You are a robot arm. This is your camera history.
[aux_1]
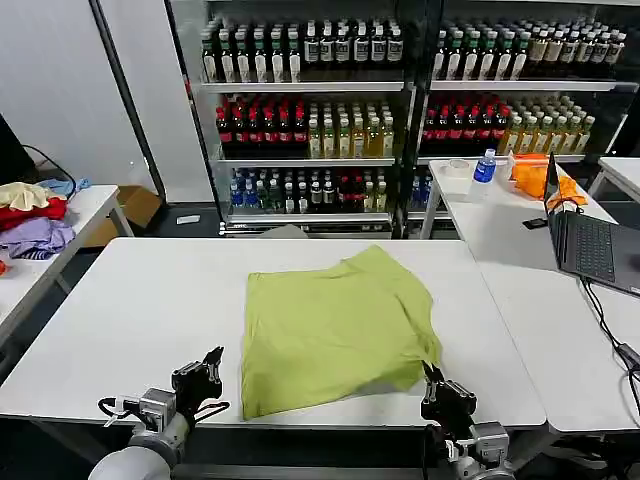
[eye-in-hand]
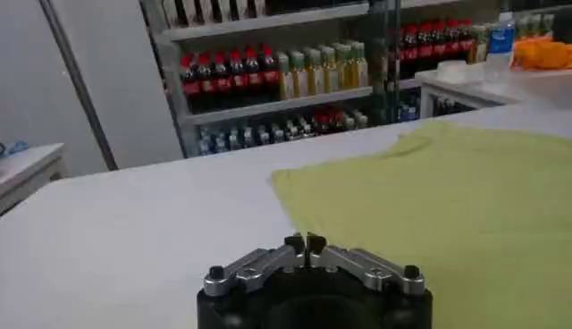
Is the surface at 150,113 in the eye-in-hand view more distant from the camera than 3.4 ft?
Yes.
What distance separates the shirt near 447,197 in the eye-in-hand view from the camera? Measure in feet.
Roughly 1.4 ft.
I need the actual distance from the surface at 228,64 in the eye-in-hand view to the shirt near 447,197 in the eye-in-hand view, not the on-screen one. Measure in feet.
Roughly 3.8 ft.
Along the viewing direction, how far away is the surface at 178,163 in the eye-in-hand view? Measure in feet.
Roughly 2.3 ft.
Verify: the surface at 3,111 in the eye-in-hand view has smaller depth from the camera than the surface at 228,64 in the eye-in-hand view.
No.
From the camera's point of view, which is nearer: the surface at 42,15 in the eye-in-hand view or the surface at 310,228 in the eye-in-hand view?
The surface at 310,228 in the eye-in-hand view.
